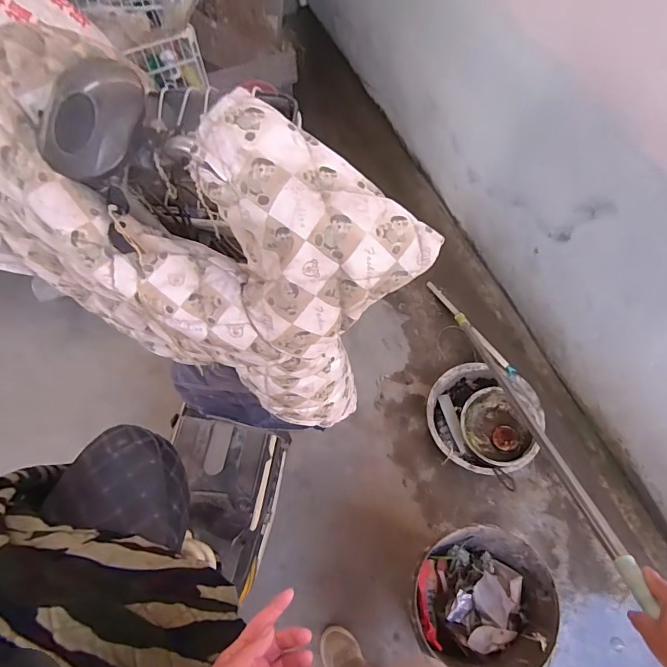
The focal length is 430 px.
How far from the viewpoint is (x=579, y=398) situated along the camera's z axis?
1336 mm

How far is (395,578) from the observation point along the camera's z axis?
44.46 inches

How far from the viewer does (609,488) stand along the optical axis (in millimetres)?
1221

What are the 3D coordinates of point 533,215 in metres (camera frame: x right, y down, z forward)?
(0.586, -0.332, 1.268)

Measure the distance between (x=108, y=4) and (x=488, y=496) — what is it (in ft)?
6.27

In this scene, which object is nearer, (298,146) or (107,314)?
(298,146)

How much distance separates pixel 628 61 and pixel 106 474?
126.3 cm

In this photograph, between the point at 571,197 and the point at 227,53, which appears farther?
the point at 227,53

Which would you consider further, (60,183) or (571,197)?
(571,197)

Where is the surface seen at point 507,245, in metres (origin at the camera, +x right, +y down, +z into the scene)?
(0.588, -0.282, 1.455)

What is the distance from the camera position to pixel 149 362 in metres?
1.54

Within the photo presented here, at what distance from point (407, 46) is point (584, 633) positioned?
6.546 ft

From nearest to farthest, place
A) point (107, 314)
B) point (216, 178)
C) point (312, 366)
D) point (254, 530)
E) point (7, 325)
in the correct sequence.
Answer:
point (216, 178)
point (312, 366)
point (107, 314)
point (254, 530)
point (7, 325)

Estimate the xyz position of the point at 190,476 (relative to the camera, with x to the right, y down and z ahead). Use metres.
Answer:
(-0.339, 0.351, 1.042)

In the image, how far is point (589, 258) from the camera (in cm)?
110.9

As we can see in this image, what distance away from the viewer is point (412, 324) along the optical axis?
62.67 inches

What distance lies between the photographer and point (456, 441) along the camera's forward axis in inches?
49.97

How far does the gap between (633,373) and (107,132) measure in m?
1.22

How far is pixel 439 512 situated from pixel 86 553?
96.3 cm

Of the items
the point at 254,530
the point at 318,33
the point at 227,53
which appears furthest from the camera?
the point at 318,33

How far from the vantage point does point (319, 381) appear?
729mm

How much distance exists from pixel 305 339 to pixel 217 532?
0.61 meters

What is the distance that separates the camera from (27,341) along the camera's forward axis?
1.52 metres
